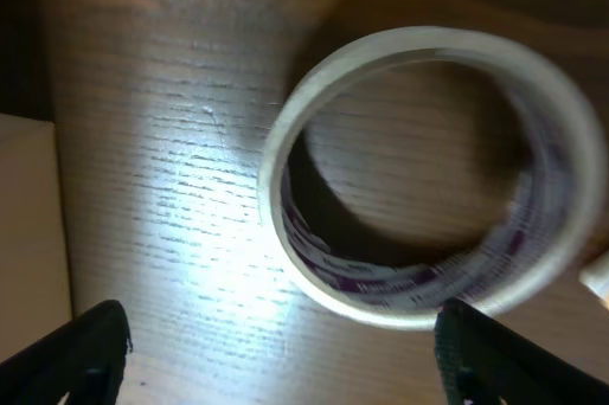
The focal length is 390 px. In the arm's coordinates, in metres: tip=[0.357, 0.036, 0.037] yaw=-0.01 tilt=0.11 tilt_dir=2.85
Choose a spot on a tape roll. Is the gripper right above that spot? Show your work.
Tape roll: at (390, 297)
Spot straight below the gripper: (289, 269)
Gap right in the picture ~ 0.034 m
Gap up in the picture ~ -0.013 m
Picture right, in the arm's axes = (cos(yaw), sin(yaw)) = (cos(-0.01), sin(-0.01)) = (1.000, -0.010)
Picture up, in the arm's axes = (-sin(yaw), cos(yaw)) = (0.010, 1.000)
Move = gap right * picture right + gap up * picture up = 0.034 * (1.000, -0.010) + (-0.013) * (0.010, 1.000) = (0.034, -0.013) m
Goal = tip + move = (0.357, 0.036) + (0.034, -0.013) = (0.391, 0.023) m
Distance to move = sqrt(0.034**2 + (-0.013)**2) = 0.036 m
Lined up (within 0.02 m)? 0.036 >= 0.02, so no
